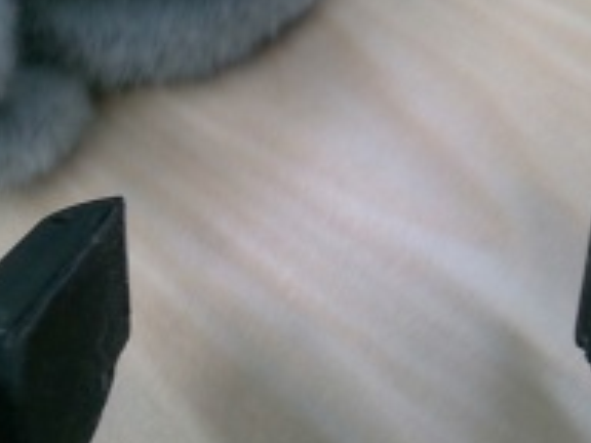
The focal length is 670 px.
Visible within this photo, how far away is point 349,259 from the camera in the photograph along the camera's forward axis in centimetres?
13.1

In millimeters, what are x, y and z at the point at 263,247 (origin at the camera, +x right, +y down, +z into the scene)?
(-6, 5, 132)

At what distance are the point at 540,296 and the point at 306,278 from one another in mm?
44

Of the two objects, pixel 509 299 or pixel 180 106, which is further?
pixel 180 106

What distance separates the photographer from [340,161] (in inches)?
5.51

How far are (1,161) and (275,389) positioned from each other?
0.223 feet

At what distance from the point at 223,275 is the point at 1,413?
68mm

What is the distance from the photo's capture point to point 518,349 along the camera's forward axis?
0.399 feet

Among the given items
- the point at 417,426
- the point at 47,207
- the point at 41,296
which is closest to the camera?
the point at 41,296

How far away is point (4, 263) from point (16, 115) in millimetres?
60

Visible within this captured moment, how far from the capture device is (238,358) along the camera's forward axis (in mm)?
123

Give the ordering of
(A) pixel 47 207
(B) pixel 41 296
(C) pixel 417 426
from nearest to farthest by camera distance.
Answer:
1. (B) pixel 41 296
2. (C) pixel 417 426
3. (A) pixel 47 207

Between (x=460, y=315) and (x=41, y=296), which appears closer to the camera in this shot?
(x=41, y=296)

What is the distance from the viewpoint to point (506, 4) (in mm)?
156

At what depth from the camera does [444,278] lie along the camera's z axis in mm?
128

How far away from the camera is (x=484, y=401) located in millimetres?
118

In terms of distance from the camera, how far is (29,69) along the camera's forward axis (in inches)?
5.09

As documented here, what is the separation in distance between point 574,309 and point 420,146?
0.044m

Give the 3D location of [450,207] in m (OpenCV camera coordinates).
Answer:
(0.031, -0.003, 0.134)

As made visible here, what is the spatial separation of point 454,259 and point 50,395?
0.269ft

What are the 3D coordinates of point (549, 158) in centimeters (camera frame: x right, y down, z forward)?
(5.2, -1.3, 13.8)

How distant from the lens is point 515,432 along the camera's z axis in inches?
4.55

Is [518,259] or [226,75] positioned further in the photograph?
[226,75]
